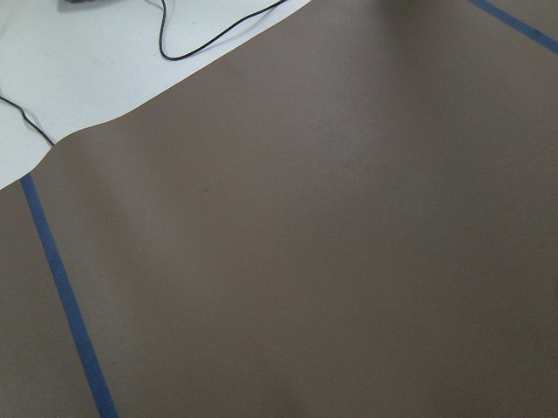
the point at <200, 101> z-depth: 348 mm
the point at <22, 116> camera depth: 546 mm
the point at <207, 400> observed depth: 234 mm
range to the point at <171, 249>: 285 mm
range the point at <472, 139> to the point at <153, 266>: 238 mm
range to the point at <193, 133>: 332 mm
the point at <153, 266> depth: 281 mm
